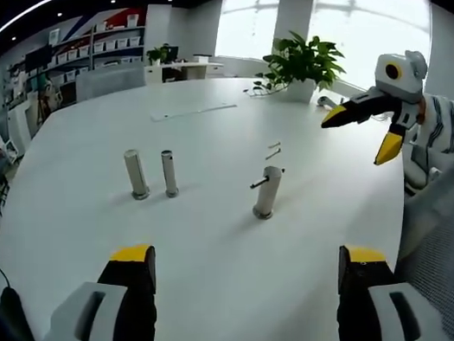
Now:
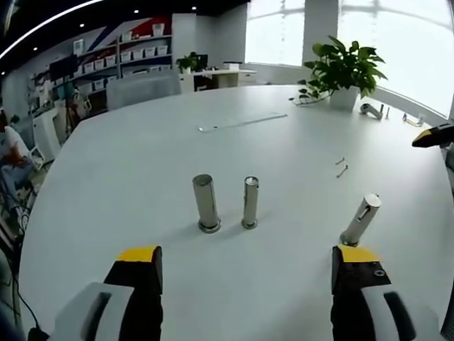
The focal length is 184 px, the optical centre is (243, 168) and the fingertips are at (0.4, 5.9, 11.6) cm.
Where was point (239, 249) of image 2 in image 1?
[159, 213]
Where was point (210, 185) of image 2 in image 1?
[136, 158]
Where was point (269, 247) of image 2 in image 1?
[185, 212]
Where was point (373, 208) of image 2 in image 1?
[272, 178]
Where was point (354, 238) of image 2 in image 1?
[266, 209]
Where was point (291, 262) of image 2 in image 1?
[203, 225]
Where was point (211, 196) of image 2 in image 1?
[138, 167]
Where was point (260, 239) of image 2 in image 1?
[180, 206]
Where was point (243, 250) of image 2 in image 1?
[163, 214]
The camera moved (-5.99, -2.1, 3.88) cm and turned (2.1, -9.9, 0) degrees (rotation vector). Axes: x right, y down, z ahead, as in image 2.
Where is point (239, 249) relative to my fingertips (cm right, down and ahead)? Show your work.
Same point in image 1: (159, 213)
Lens distortion: too large to triangulate
Depth by eye ≈ 17.5 cm
Right of the camera ≈ -0.5 cm
Down from the camera ≈ 8.2 cm
Offset = (right, down, depth) − fingertips = (-0.5, 8.2, 17.5) − (0.4, 5.9, 11.6) = (-0.9, 2.3, 5.9) cm
If I closed now, would that point be between the fingertips? no
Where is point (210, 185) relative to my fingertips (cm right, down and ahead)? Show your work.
Same point in image 1: (136, 158)
Lens distortion: too large to triangulate
Depth by eye ≈ 16.8 cm
Right of the camera = (x − centre x) × depth / focal length = (210 − 243) × 16.8 / 184 = -3.0 cm
Down from the camera = (y − centre y) × depth / focal length = (185 − 168) × 16.8 / 184 = 1.6 cm
Offset = (right, down, depth) − fingertips = (-3.0, 1.6, 16.8) − (0.4, 5.9, 11.6) = (-3.4, -4.3, 5.2) cm
If I closed now, would that point be between the fingertips? no
